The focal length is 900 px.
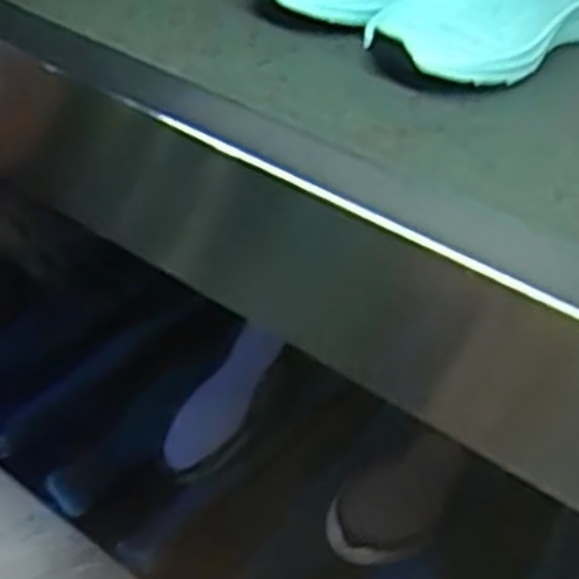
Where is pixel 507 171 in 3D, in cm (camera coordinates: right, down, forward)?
(10.3, -5.6, 43.1)

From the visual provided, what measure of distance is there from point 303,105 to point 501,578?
1.363 ft

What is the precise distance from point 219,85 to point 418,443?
44.0 cm

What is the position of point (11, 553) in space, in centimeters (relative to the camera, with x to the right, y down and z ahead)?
(-21.8, 20.7, 70.8)

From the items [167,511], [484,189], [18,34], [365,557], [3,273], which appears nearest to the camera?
[484,189]

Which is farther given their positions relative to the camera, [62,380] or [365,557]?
[62,380]

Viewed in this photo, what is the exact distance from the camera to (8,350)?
0.906 metres

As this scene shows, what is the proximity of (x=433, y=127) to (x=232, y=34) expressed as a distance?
143 mm

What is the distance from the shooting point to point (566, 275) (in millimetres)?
368

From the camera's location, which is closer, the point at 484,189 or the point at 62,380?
the point at 484,189

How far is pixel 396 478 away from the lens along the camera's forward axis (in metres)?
0.781

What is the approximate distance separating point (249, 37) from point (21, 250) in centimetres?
46.4

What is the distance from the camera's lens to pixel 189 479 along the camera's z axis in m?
0.826

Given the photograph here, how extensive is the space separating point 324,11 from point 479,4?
0.100m

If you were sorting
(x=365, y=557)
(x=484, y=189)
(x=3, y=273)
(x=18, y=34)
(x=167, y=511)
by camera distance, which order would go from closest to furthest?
(x=484, y=189)
(x=18, y=34)
(x=365, y=557)
(x=167, y=511)
(x=3, y=273)

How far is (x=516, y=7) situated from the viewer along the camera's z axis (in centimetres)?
55.4

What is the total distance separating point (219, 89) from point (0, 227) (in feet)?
1.638

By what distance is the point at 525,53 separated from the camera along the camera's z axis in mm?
511

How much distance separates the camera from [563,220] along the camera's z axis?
0.402 m

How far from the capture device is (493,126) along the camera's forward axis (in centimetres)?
46.7

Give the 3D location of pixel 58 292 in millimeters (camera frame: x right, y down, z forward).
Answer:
(-234, 4, 905)

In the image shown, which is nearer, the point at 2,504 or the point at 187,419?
the point at 2,504

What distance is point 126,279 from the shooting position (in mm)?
906
